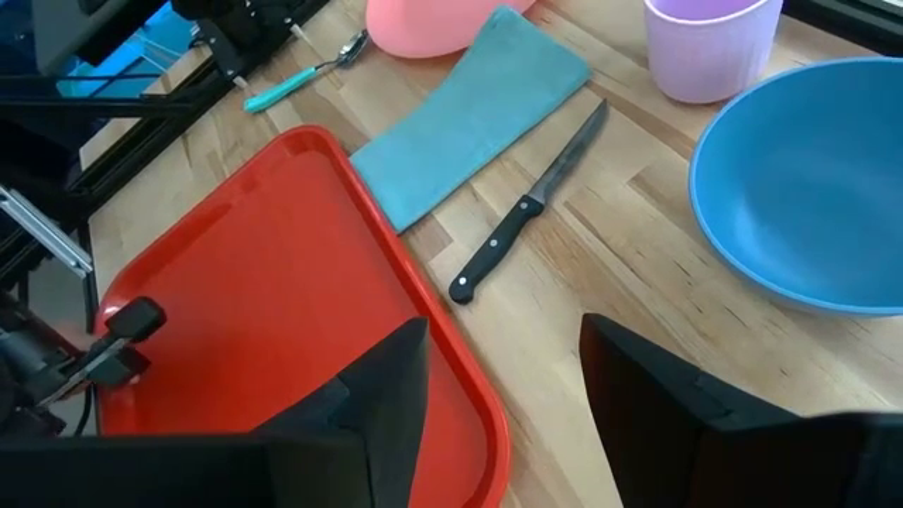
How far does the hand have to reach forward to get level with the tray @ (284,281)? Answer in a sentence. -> The fingertips would draw even with the tray @ (284,281) after a forward move of 32.1 centimeters.
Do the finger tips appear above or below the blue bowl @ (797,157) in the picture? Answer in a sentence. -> The finger tips appear below the blue bowl @ (797,157) in the picture.
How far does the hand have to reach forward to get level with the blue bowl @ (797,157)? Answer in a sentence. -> The fingertips would draw even with the blue bowl @ (797,157) after a forward move of 20.3 centimeters.
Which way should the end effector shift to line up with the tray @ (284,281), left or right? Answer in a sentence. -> Horizontally, the tray @ (284,281) is offset from the gripper to the left.
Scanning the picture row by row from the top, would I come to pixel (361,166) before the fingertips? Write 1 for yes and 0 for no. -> 1.
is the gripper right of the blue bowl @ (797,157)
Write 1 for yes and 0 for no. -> 0
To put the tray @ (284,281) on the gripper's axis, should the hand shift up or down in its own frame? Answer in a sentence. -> For pointing at the tray @ (284,281), the required vertical shift in the gripper's own frame is down.
